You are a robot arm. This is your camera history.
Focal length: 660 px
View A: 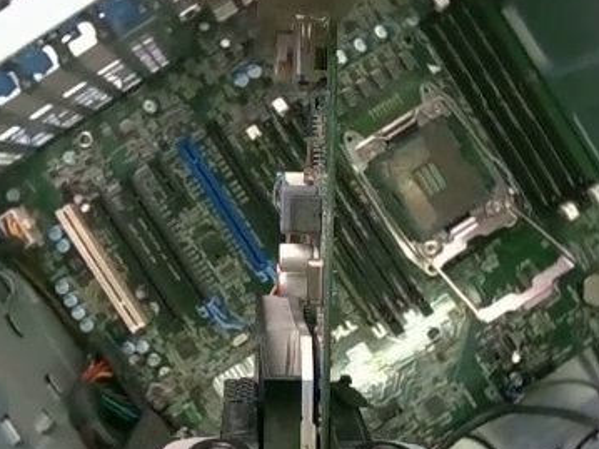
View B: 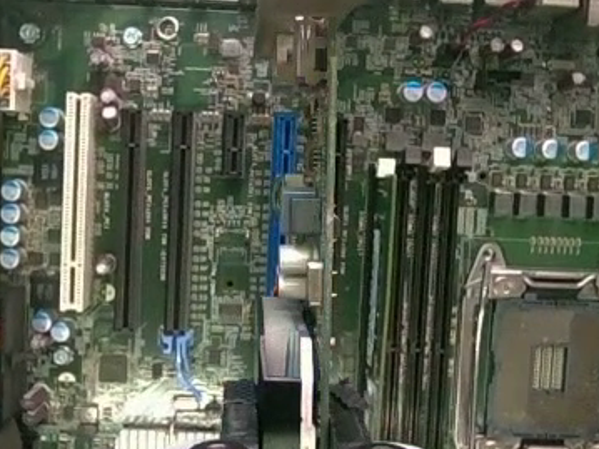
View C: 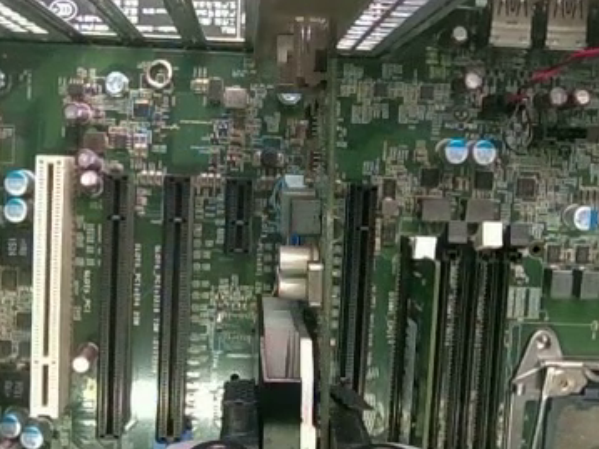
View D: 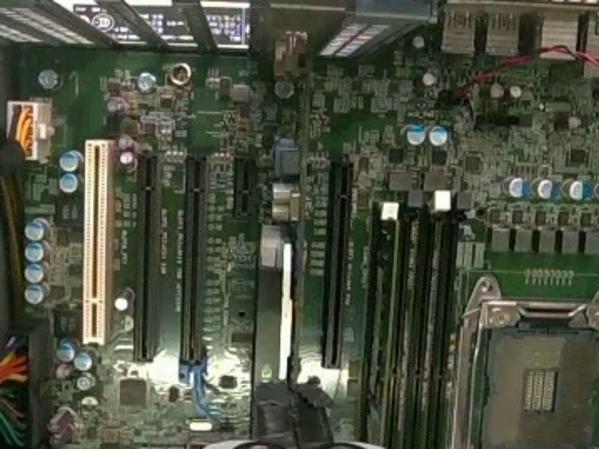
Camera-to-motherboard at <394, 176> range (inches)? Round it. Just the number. 11
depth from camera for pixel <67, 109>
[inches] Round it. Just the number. 11
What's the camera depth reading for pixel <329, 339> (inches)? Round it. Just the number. 12
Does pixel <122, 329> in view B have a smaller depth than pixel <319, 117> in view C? No
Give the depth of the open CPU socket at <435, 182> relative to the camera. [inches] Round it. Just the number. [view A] 16
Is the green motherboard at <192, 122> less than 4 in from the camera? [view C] No
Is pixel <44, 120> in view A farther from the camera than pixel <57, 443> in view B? Yes
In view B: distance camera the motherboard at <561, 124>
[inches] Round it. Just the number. 11
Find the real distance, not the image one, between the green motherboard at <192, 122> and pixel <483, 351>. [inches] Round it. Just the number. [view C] 5
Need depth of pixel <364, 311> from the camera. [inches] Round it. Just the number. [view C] 9
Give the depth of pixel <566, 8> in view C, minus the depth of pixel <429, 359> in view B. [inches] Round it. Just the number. -3
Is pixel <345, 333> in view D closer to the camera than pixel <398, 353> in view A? Yes
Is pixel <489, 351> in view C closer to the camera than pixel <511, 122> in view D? Yes
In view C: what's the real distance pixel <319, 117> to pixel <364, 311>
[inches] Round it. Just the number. 3
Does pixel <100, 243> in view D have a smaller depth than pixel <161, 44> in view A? Yes
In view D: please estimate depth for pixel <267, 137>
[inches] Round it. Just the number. 11
